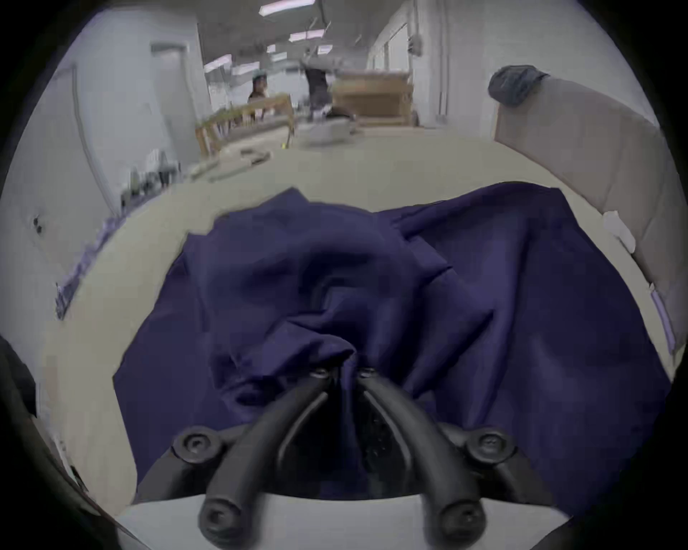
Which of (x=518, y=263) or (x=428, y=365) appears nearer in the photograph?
(x=428, y=365)

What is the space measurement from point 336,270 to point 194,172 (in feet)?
2.217

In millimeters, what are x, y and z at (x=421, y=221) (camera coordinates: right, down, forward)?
(63, -45, 155)

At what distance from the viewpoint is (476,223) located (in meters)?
0.160

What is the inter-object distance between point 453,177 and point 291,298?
0.306m

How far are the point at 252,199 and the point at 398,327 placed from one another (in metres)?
0.268

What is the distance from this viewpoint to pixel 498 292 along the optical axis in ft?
0.384

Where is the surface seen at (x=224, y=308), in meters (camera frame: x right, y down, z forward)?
(-0.066, 0.018, 0.100)

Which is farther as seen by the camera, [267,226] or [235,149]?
[235,149]

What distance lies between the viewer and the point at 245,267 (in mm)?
103

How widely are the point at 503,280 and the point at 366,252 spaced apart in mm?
110

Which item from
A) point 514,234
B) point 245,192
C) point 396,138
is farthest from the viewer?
point 396,138

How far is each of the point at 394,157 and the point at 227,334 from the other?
1.262 feet

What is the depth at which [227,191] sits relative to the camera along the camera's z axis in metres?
0.311

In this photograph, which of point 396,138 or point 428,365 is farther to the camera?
point 396,138

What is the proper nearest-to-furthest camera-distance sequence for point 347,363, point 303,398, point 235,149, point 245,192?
point 303,398, point 347,363, point 245,192, point 235,149

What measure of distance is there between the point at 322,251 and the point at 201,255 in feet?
0.274

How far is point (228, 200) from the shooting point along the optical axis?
279mm

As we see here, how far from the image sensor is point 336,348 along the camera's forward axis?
0.095m

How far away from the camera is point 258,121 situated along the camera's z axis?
136.4 centimetres

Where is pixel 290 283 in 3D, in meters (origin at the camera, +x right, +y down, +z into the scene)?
(-0.028, 0.004, 0.104)

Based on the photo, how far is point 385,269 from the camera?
0.102 metres

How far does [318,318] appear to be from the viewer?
9.9cm
